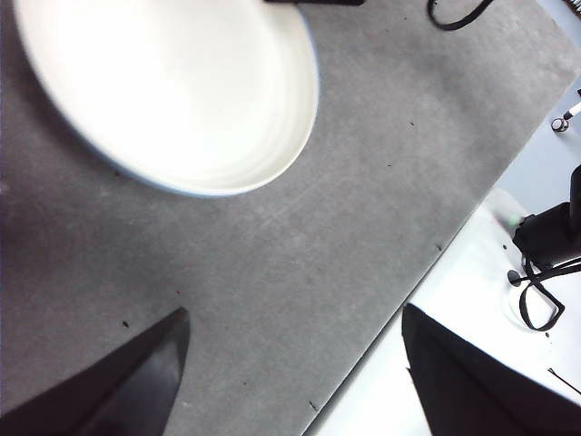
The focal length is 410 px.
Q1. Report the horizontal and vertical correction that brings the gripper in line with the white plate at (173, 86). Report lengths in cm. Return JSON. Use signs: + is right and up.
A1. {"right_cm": -9.9, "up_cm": 5.4}

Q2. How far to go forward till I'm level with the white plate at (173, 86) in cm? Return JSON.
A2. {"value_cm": 23.8}

